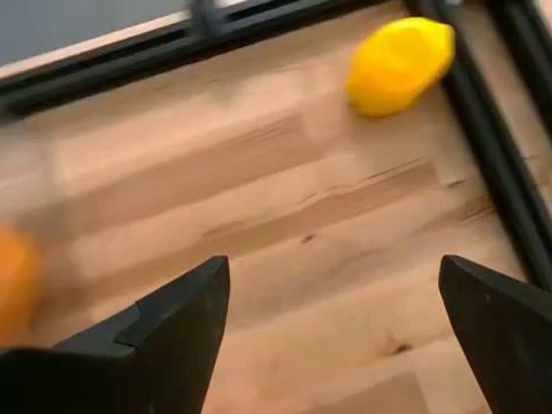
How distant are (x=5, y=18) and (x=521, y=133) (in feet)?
1.23

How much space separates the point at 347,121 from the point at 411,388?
7.08 inches

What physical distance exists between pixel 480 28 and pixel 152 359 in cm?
30.0

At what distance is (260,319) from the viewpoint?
0.791 feet

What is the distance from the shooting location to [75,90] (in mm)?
274

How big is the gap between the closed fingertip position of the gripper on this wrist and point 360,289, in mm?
140

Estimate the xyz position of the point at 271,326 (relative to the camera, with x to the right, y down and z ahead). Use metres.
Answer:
(-0.002, 0.076, 0.239)

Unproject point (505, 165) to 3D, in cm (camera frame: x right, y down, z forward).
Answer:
(15.0, -2.8, 23.1)

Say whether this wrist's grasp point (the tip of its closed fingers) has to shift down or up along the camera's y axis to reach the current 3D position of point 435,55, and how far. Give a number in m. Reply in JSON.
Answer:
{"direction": "up", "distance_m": 0.112}

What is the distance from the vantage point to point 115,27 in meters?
0.27

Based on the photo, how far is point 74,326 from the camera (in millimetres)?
251

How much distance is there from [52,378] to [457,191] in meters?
0.25

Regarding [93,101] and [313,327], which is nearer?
[313,327]

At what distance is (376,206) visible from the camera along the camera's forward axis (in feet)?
0.81

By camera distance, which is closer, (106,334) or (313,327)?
(106,334)

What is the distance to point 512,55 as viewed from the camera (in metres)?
0.25

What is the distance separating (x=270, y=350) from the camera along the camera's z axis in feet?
0.78

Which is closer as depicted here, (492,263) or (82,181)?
(492,263)

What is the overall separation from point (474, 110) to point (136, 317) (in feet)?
0.81

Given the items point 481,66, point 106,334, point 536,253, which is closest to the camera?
point 106,334

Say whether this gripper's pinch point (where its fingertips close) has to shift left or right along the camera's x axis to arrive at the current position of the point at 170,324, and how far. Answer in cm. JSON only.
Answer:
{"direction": "left", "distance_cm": 3.9}

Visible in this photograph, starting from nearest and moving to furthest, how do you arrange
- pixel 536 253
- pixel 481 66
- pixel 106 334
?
1. pixel 106 334
2. pixel 536 253
3. pixel 481 66

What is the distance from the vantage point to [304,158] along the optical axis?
257mm

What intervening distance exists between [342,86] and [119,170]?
0.546ft

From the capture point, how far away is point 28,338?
0.25m

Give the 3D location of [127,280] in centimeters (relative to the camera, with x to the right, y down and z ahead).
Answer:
(-9.7, 4.8, 25.3)

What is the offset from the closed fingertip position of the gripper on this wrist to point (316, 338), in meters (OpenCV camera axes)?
(0.006, 0.065, 0.128)
